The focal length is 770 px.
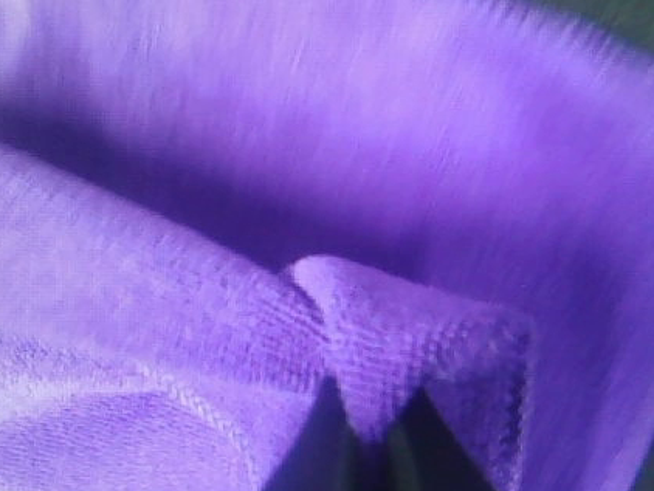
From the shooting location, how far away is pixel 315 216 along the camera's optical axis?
0.18 meters

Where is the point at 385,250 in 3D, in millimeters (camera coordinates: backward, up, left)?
(-179, -1, -13)

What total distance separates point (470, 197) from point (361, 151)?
2.7 centimetres

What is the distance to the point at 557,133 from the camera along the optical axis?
166 millimetres

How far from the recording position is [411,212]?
17.6cm

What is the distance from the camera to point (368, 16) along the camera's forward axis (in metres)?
0.17

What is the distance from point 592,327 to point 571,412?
20 millimetres

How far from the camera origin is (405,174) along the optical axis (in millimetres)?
176

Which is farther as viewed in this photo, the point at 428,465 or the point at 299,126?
the point at 299,126

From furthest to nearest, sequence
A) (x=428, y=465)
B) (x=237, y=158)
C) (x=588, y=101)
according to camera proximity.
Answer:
(x=237, y=158) → (x=588, y=101) → (x=428, y=465)

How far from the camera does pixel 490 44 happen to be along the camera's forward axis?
168 millimetres

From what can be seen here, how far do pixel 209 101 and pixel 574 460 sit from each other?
0.391ft

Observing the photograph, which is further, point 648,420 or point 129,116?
point 129,116

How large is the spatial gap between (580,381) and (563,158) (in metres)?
0.05

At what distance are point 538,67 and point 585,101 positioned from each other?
1.2 cm

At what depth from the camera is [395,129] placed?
0.576 feet

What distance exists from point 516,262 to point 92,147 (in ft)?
0.37

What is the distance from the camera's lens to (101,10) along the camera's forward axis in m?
0.20

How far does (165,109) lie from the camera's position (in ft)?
0.64

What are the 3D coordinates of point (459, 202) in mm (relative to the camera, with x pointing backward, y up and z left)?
(-172, 10, -30)

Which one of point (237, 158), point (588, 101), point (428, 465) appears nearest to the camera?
point (428, 465)

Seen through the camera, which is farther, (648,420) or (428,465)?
(648,420)

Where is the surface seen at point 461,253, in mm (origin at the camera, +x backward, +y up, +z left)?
(-173, -2, -30)
